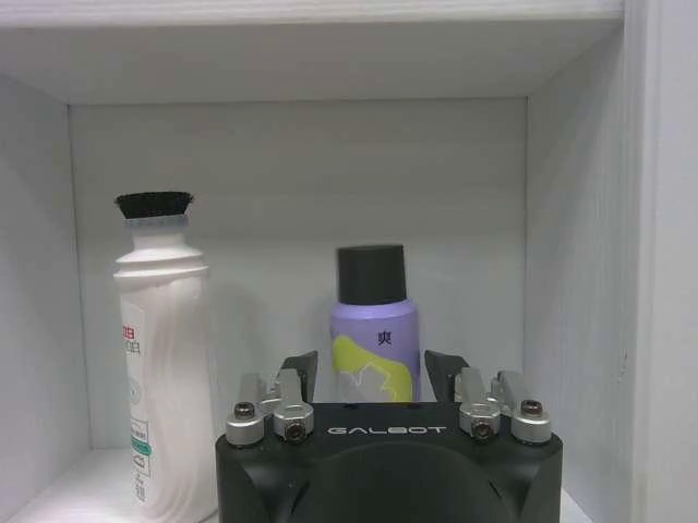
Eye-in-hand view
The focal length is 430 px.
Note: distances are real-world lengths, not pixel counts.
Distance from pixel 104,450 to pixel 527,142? That's roughly 32.8 centimeters.
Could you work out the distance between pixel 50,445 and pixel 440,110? I get 29.5 centimeters.
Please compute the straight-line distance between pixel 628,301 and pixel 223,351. Close to 21.6 centimeters.
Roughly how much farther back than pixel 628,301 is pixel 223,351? Around 10.0 centimeters, I think.
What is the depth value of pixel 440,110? It's 25.7 centimeters away.
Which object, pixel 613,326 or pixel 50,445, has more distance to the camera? I'd go with pixel 50,445.
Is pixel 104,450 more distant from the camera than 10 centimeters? Yep.
